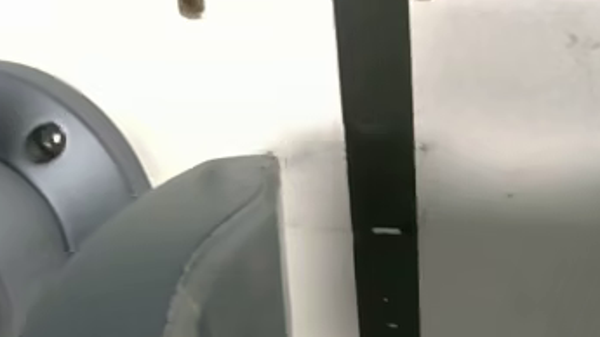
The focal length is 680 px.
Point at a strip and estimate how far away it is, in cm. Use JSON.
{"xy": [376, 172], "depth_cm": 19.9}
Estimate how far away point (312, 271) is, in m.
0.219
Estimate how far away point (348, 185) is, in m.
0.203
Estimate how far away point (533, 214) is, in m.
0.192
